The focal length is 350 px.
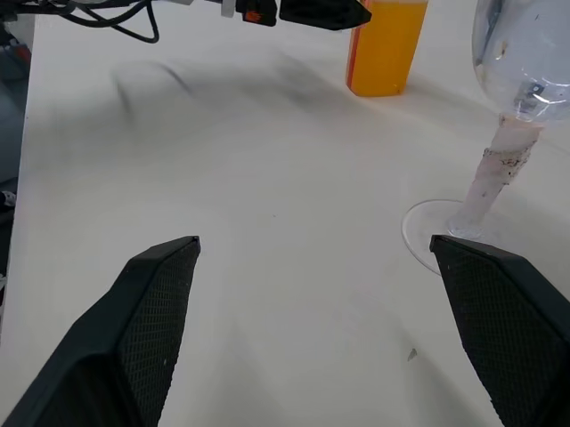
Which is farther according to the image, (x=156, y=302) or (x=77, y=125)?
(x=77, y=125)

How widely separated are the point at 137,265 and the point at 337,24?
0.28 meters

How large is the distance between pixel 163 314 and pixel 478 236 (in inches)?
7.65

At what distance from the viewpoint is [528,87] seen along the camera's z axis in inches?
5.46

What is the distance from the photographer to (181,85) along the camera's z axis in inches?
13.88

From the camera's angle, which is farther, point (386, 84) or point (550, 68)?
point (386, 84)

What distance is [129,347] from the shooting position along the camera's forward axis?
60 millimetres

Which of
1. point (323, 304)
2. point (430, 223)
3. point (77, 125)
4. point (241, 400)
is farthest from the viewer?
point (77, 125)

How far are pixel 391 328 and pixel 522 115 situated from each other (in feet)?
0.36

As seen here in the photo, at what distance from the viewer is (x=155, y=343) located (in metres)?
0.07

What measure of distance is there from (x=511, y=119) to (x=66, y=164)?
0.924 feet

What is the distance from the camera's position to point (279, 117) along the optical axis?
0.31 meters

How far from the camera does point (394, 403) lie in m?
0.14

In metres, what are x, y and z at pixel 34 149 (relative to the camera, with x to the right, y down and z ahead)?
(-0.192, -0.051, 0.271)

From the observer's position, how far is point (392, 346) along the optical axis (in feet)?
0.51

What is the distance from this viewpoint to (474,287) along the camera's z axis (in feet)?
0.27

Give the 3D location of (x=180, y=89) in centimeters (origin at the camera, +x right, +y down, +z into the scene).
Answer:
(-9.9, -12.4, 34.8)

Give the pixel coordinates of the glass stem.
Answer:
(502, 165)
